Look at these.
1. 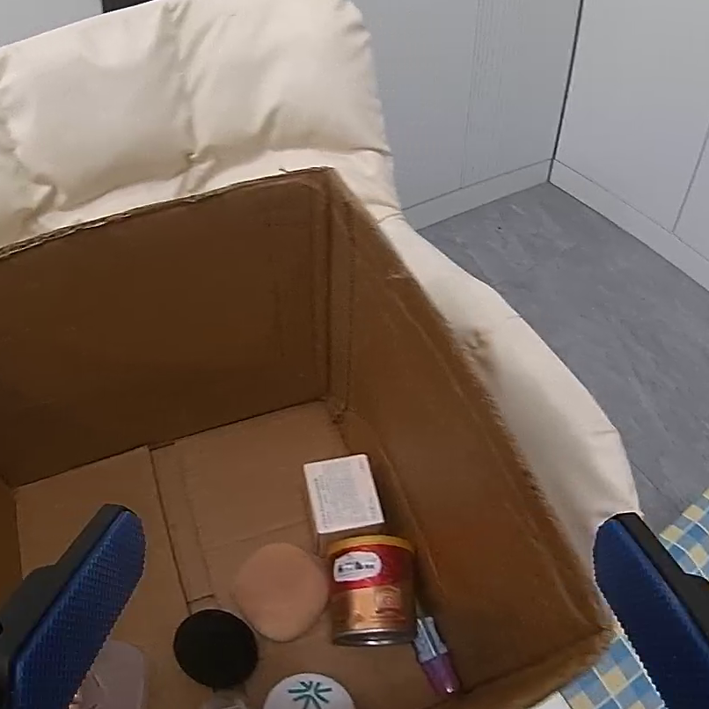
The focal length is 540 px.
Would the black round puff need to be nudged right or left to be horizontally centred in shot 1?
Right.
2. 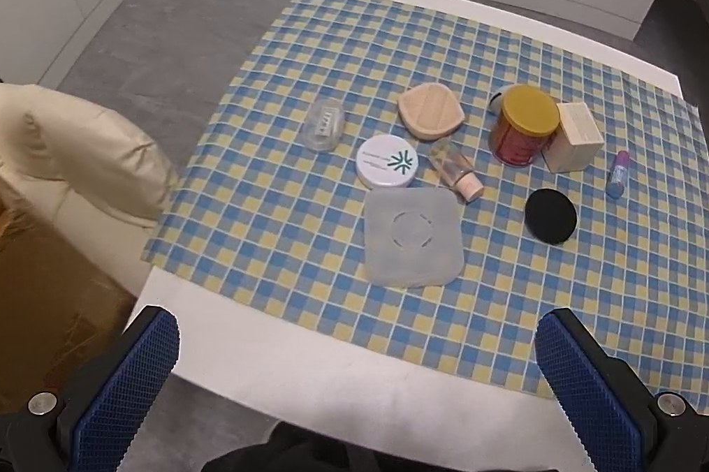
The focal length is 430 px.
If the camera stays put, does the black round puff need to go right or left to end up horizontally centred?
Left.
